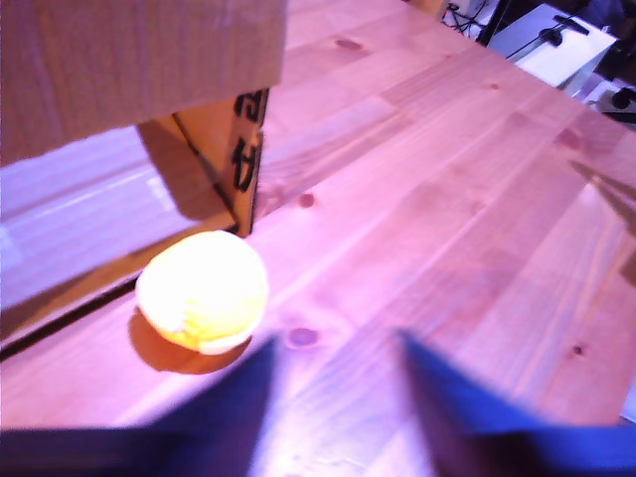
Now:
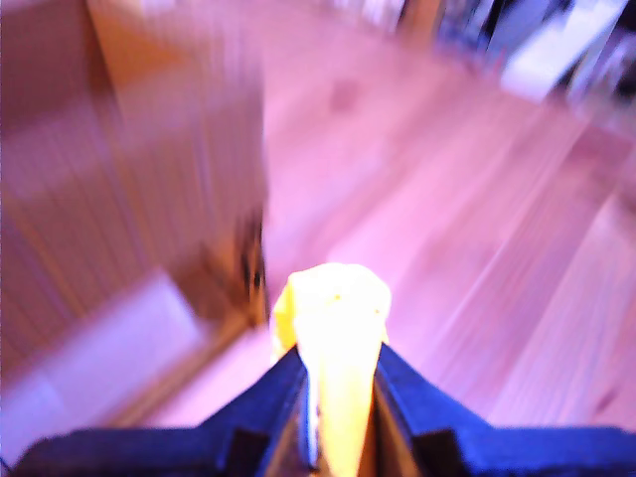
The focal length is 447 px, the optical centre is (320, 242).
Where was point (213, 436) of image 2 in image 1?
on the gripper
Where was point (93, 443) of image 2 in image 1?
on the gripper
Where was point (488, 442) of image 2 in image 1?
on the gripper
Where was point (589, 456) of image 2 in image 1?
on the gripper
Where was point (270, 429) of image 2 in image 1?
on the gripper
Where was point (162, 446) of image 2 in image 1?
on the gripper
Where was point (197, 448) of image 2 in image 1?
on the gripper
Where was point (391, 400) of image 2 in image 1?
on the gripper
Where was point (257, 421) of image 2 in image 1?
on the gripper
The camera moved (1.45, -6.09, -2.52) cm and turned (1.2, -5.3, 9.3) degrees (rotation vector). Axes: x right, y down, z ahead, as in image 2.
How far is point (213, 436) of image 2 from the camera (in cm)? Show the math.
Match in image 1: it moves with the camera, so can't triangulate
Depth by eye ≈ 5.8 cm
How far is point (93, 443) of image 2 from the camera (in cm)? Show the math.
Match in image 1: it moves with the camera, so can't triangulate
Depth by eye ≈ 5.6 cm
